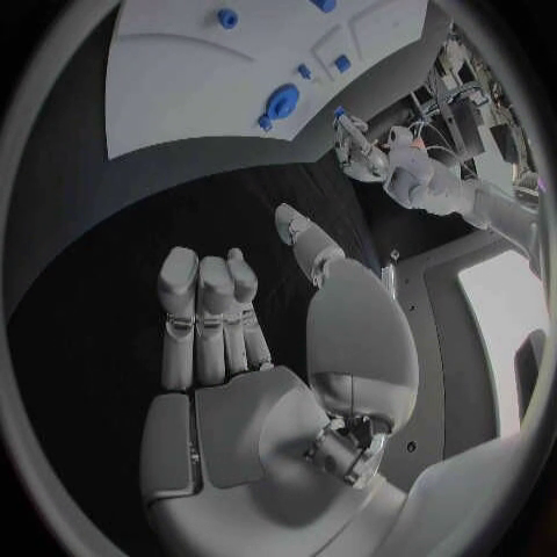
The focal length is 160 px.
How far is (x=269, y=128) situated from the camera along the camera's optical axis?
0.223 metres

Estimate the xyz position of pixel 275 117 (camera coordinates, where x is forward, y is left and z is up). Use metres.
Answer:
(0.212, -0.003, 0.216)

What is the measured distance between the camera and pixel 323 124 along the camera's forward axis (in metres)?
0.378

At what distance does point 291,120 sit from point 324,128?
0.699 ft

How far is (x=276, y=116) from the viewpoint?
0.683ft

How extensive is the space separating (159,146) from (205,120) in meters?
0.067

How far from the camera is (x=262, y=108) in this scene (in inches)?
7.75

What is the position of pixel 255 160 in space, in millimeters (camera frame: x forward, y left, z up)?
(374, 48, 252)

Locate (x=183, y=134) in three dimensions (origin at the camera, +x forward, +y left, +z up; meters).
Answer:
(0.153, 0.118, 0.152)

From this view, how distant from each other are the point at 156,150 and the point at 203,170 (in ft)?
0.411

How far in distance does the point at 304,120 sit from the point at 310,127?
7.3 cm

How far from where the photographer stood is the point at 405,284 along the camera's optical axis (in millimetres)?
2481

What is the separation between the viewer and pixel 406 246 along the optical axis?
2546 millimetres

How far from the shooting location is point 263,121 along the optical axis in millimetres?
212

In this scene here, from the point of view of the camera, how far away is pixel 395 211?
2390 mm

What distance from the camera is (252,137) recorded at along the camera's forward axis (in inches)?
10.47

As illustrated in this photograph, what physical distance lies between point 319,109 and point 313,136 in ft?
0.538
